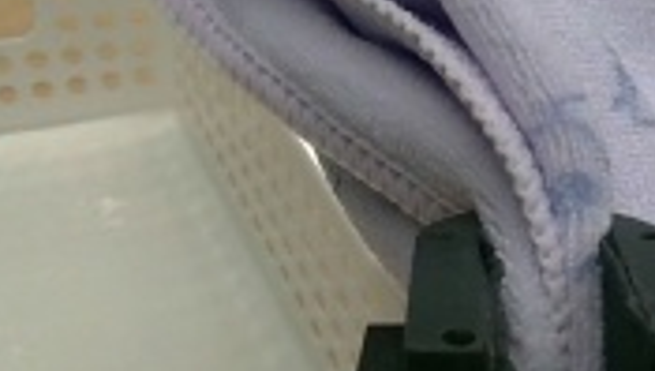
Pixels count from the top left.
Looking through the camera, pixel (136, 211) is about 372 millimeters away.
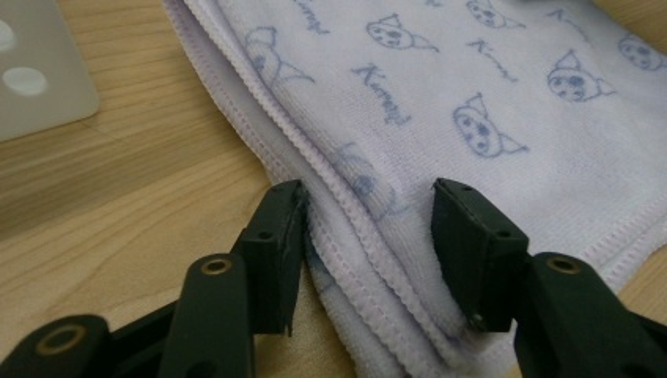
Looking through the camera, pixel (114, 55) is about 138 millimeters away.
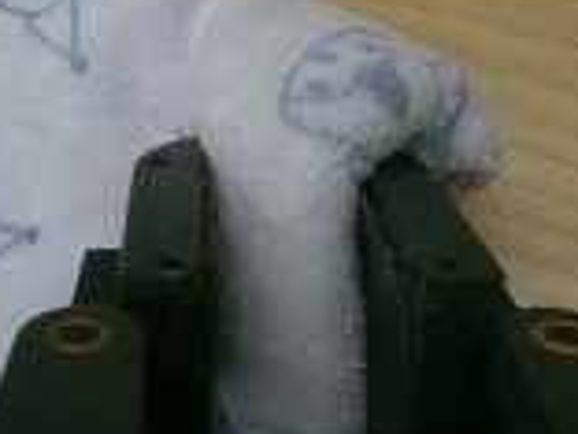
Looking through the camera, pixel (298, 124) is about 86 millimeters away.
